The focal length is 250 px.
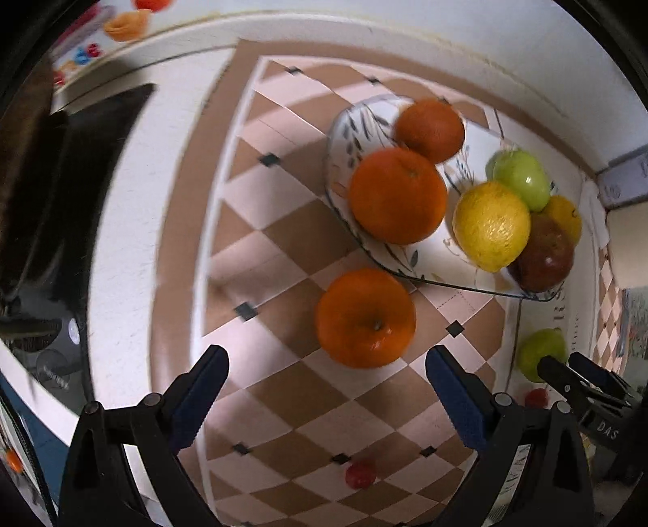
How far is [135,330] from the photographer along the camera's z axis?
6.37 inches

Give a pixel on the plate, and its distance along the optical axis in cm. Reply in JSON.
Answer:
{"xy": [340, 134], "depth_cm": 16.1}

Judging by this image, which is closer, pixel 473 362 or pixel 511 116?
pixel 473 362

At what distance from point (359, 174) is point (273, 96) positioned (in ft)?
0.453

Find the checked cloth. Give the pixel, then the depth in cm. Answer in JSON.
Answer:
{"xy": [259, 226], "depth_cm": 17.7}

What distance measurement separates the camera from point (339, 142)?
0.528ft

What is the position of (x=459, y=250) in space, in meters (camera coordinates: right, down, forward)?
(0.108, -0.019, 0.178)

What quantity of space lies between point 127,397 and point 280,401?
0.152 m

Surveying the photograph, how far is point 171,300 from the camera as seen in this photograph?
167 mm

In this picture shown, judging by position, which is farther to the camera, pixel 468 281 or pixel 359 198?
pixel 468 281

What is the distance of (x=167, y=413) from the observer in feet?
0.188

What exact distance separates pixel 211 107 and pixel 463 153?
24.4 centimetres

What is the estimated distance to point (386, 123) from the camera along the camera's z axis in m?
0.176

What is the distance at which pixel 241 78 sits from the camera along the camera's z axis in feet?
0.610

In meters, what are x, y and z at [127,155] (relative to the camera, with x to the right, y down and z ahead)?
(-0.202, -0.122, 0.171)

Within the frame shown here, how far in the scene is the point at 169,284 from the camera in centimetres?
16.7

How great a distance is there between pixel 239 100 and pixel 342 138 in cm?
11.7

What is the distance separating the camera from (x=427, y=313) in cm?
18.1

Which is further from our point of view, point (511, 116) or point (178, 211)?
point (511, 116)
